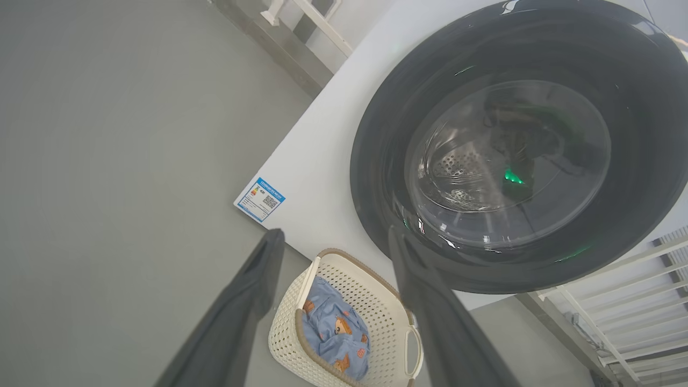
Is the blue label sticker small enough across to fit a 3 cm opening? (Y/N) N
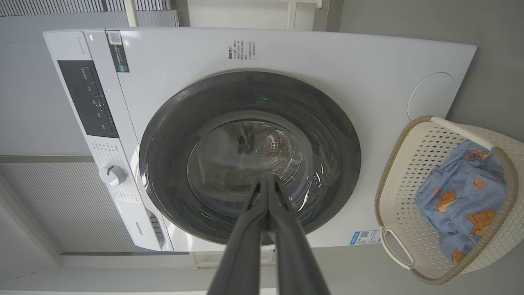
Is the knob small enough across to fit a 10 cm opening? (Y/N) Y
